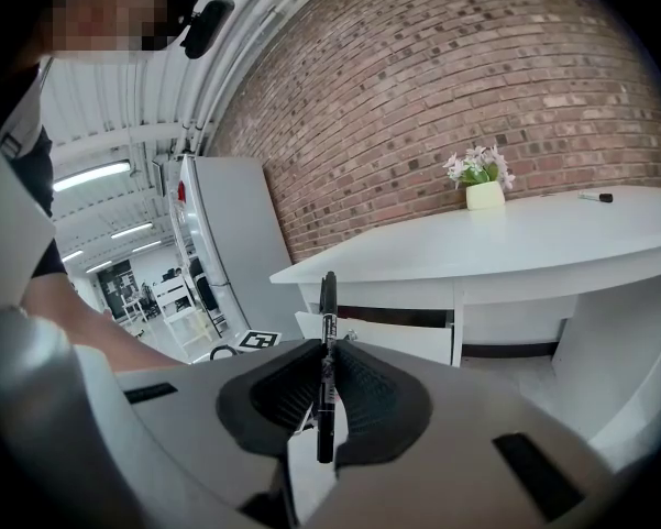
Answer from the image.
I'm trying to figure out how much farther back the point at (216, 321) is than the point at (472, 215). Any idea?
1414 mm more distance.
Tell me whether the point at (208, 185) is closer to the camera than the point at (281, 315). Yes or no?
Yes
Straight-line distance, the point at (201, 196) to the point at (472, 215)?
My estimate is 1291 mm.
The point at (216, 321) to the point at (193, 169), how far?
roughly 1742 mm
